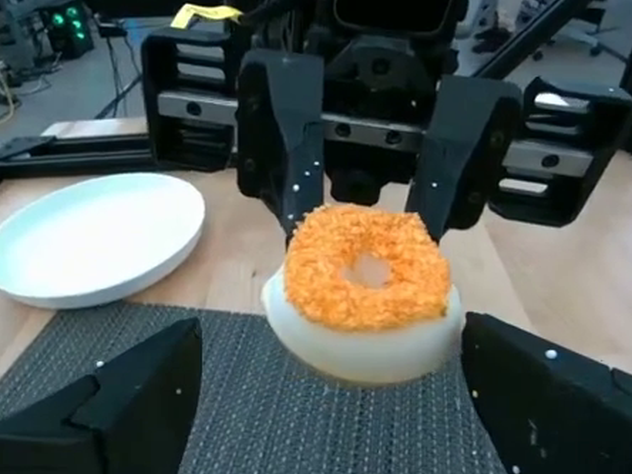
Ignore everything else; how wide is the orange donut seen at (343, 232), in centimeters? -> 3.8
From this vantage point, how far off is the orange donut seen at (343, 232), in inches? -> 4.6
